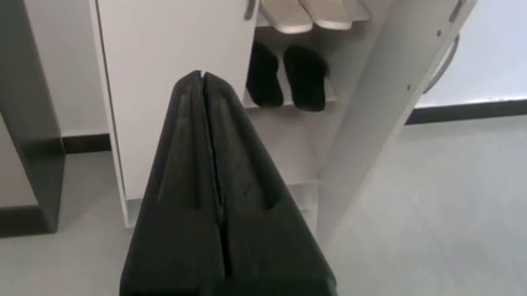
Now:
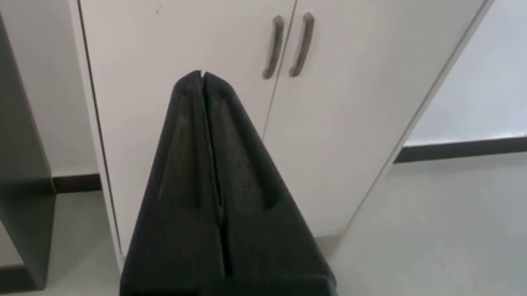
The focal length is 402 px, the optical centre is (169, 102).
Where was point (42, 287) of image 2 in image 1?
[54, 231]
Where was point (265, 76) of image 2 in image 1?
[246, 17]
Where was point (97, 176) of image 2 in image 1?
[105, 135]
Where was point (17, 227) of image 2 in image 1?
[33, 168]
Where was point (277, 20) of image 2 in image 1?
out of view
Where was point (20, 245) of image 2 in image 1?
[35, 186]
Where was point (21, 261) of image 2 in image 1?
[36, 202]
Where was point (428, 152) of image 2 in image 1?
[410, 116]
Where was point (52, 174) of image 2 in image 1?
[62, 133]
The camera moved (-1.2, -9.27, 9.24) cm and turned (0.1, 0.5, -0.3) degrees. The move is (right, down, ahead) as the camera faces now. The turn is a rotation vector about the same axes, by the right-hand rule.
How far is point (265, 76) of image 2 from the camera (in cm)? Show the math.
Match in image 1: (246, 17)
Lens distortion: small
With the camera's turn undone = (246, 17) rotated by (-0.1, -0.5, 0.3) degrees = (243, 18)
Disparity in y = 18 − 76 = -58 px
Pixels from centre = 18 − 102 = -84 px
Depth = (focal length × move down − pixels from centre × move ahead) ÷ disparity = (402 × (-9.27) − (-84) × 9.24) ÷ (-58) = (-3726.54 − (-776.16)) ÷ (-58) = -2950.38 ÷ (-58) = 50.9 cm
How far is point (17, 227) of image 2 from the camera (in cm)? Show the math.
Match in image 1: (33, 168)
Lens distortion: small
With the camera's turn undone = (33, 168) rotated by (-0.1, -0.5, 0.3) degrees = (29, 168)
Disparity in y = 168 − 227 = -59 px
Pixels from centre = 168 − 102 = 66 px
Depth = (focal length × move down − pixels from centre × move ahead) ÷ disparity = (402 × (-9.27) − 66 × 9.24) ÷ (-59) = (-3726.54 − 609.84) ÷ (-59) = -4336.38 ÷ (-59) = 73.5 cm
